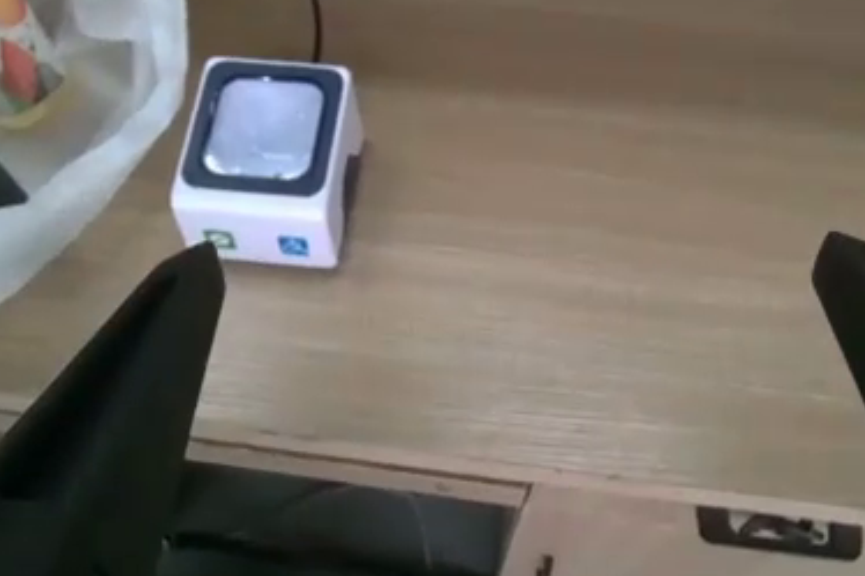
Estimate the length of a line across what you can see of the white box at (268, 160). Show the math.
Physical size: about 11.9 cm
Edges: (259, 260), (277, 62)
Size in the image = sqrt((277 - 259)^2 + (260 - 62)^2) = 199 px
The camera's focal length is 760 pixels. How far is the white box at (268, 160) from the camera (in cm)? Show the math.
Distance = focal length * physical size / size in the image = 760 * 11.9 / 199 = 45.4 cm
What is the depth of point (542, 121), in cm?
52.5
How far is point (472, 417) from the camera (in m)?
0.419
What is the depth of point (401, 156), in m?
0.503
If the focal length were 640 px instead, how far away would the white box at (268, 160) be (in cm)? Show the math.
Distance = focal length * physical size / size in the image = 640 * 11.9 / 199 = 38.3 cm
